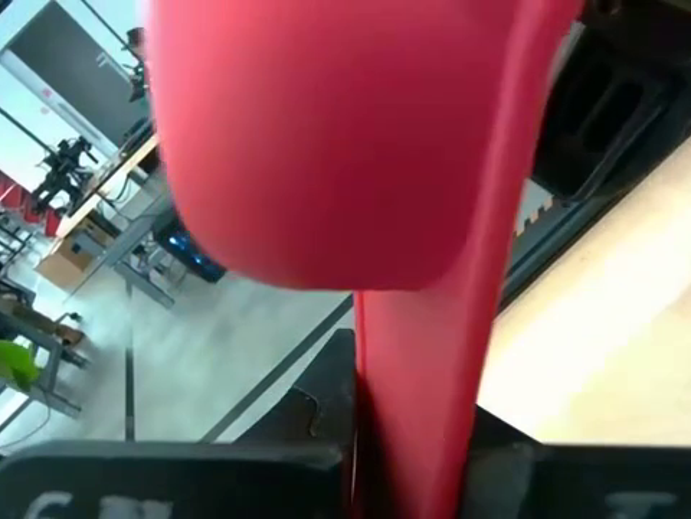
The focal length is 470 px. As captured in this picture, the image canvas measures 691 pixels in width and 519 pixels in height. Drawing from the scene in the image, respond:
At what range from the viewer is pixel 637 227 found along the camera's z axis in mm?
418

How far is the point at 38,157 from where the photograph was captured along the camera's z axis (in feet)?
10.788

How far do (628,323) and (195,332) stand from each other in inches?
100.02

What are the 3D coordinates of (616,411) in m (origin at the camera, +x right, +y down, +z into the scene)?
(0.189, 0.107, 0.338)

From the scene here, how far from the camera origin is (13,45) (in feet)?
9.430

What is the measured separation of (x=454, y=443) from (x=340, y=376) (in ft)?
0.081

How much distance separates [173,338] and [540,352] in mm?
2674

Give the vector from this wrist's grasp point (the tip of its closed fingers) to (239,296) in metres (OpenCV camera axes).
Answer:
(-0.609, 0.190, 2.509)

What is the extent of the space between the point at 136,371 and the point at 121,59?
2081 mm

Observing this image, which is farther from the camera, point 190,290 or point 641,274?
point 190,290

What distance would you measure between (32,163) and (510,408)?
3.903 m

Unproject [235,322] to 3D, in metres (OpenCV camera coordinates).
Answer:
(-0.593, 0.336, 2.455)

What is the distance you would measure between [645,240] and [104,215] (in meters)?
3.436

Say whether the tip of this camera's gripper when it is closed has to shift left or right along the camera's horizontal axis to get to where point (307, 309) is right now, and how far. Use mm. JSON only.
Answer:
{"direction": "left", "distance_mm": 184}

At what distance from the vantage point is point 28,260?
3357 millimetres

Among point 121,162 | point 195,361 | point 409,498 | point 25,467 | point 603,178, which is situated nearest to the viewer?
point 25,467

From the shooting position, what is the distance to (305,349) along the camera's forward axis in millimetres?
1993

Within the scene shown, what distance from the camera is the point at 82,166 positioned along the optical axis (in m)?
3.211

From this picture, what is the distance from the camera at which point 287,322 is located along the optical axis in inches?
86.04

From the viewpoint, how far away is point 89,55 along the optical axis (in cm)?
300.3

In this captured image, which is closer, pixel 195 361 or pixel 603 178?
pixel 603 178

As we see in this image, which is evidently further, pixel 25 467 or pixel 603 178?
pixel 603 178

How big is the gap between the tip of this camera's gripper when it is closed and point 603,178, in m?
0.093

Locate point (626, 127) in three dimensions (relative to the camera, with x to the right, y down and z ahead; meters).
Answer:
(0.076, -0.036, 0.133)

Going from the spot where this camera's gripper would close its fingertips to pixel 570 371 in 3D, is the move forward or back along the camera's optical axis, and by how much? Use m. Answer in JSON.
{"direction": "forward", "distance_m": 0.265}

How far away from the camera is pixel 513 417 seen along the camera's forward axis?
380 millimetres

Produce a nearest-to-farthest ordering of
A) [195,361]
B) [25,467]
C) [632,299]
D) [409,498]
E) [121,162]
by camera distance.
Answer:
[25,467]
[409,498]
[632,299]
[195,361]
[121,162]
